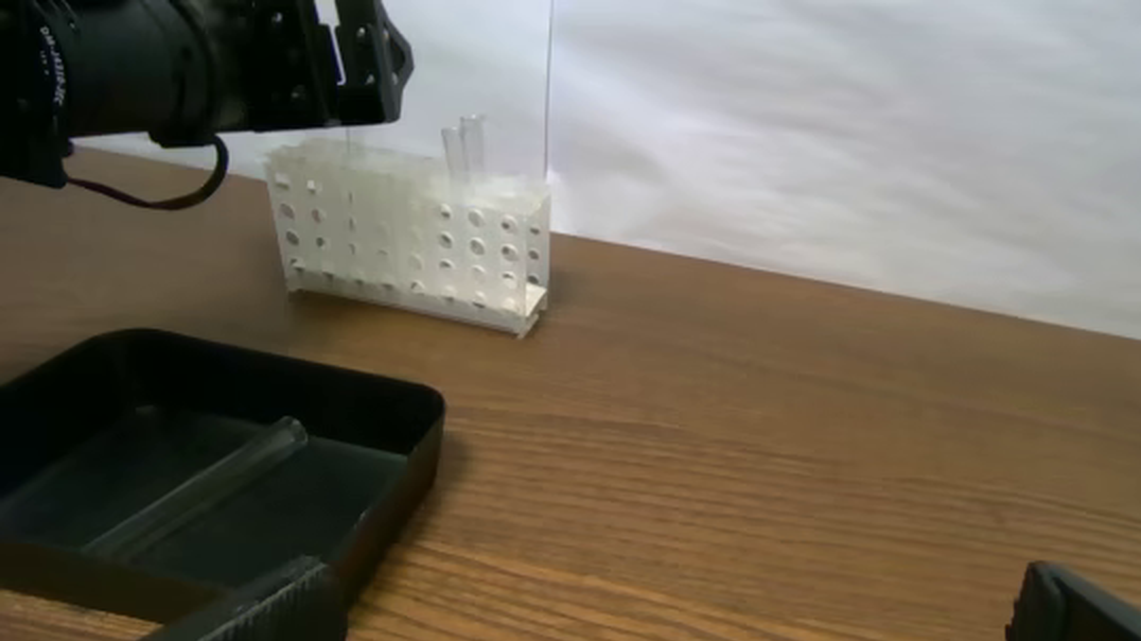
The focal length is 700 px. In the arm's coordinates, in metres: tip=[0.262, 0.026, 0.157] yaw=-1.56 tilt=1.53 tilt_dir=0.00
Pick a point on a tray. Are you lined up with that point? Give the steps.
Tray: pixel (404, 414)
Where the gripper would land, going straight down: below the picture
Offset right in the picture: about -0.125 m
Offset up in the picture: about 0.222 m
Picture right, in the arm's axes = (cos(yaw), sin(yaw)) = (cos(-1.56), sin(-1.56)) = (0.011, -1.000)
Picture up, in the arm's axes = (-sin(yaw), cos(yaw)) = (1.000, 0.011)
Move = offset right * picture right + offset up * picture up = -0.125 * (0.011, -1.000) + 0.222 * (1.000, 0.011) = (0.221, 0.127) m
New position = tip + move = (0.262, 0.026) + (0.221, 0.127) = (0.483, 0.153) m
Length of the move = sqrt(0.221^2 + 0.127^2) = 0.255 m
Lined up (within 0.02 m)? 0.255 >= 0.02, so no
